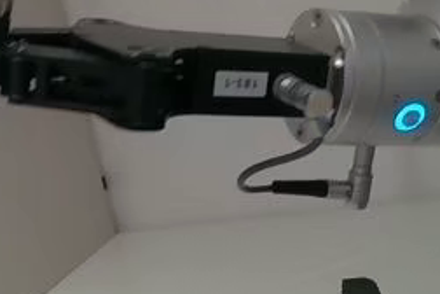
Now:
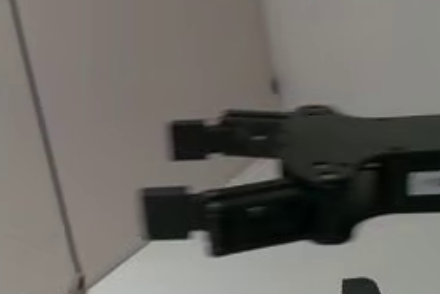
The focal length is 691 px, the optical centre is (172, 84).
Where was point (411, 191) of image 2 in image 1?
moved
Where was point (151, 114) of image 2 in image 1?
out of view
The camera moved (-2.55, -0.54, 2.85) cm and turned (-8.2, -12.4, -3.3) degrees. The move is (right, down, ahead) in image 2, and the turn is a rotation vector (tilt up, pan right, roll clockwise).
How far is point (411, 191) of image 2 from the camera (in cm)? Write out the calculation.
Same point in image 1: it moved, so can't triangulate
Depth by eye: about 26.0 cm
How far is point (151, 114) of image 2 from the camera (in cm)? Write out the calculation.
Same point in image 1: out of view, so can't triangulate
Depth by eye: about 68.0 cm
